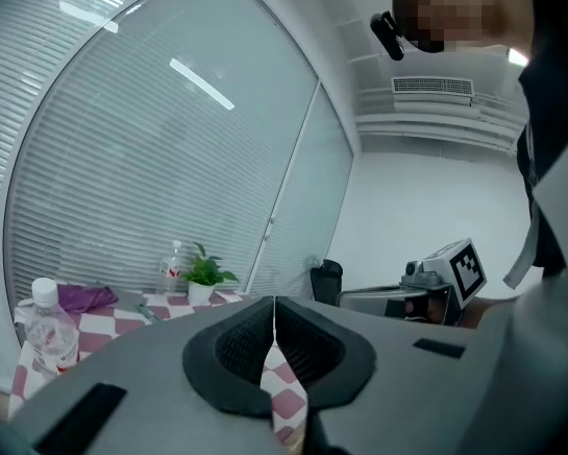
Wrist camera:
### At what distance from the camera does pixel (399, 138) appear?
Approximately 177.2 centimetres.

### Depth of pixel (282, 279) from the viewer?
Approximately 120.9 centimetres.

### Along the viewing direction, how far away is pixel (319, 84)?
Approximately 101.3 centimetres.

